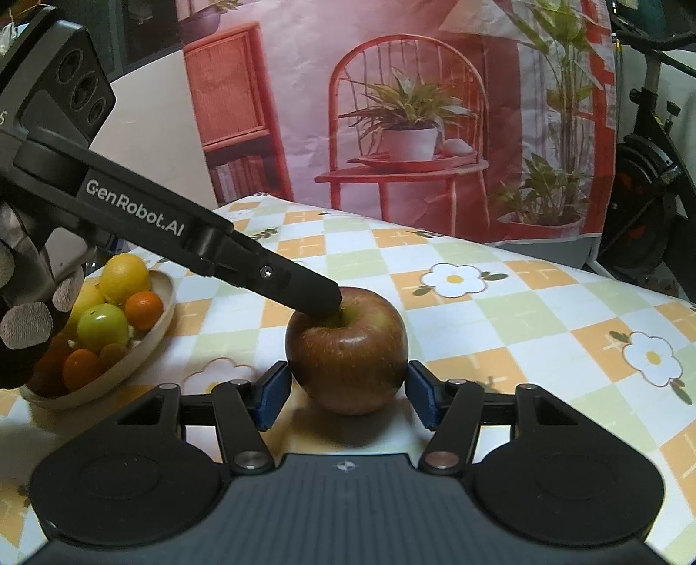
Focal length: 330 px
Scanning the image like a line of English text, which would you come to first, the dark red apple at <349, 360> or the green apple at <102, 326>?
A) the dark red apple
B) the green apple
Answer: B) the green apple
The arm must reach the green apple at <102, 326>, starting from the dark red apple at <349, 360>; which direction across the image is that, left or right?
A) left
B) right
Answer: A) left
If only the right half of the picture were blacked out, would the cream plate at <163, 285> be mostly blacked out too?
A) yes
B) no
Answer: B) no
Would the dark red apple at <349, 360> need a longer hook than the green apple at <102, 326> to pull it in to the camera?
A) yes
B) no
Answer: B) no
